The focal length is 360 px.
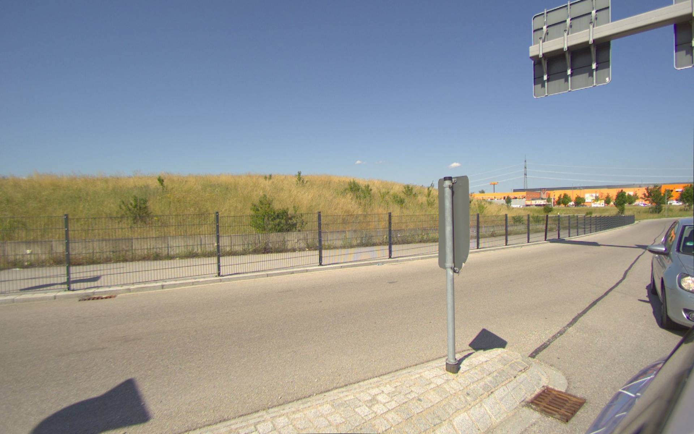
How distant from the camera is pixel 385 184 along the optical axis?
129ft

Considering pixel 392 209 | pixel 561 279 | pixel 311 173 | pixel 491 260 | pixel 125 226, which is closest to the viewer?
pixel 561 279

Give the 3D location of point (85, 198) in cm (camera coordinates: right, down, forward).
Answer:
(-1259, -71, 1759)

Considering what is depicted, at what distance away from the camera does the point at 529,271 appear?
29.8 feet

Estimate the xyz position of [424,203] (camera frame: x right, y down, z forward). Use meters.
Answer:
(7.38, -0.79, 32.33)

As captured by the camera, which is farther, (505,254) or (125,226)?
(125,226)

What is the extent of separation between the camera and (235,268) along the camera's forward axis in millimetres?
9072

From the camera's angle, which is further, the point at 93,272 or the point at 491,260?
the point at 491,260

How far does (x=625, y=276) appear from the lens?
852cm

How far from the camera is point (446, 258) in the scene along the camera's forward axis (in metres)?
11.3

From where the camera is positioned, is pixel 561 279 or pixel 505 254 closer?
pixel 561 279

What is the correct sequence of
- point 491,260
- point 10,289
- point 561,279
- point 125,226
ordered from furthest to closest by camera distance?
point 125,226
point 491,260
point 561,279
point 10,289

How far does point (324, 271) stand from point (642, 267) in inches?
346

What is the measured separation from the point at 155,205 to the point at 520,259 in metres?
15.1

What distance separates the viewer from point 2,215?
44.9ft

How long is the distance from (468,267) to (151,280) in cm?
758

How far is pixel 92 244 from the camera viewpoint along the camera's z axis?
34.9 feet

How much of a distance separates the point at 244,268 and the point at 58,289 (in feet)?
12.3

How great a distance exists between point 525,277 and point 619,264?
4.61m

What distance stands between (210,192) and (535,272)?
17.8 meters

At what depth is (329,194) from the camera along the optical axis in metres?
25.7

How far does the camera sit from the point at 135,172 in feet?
77.6

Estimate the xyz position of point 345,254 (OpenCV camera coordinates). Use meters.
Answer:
(0.11, 1.37, 12.38)
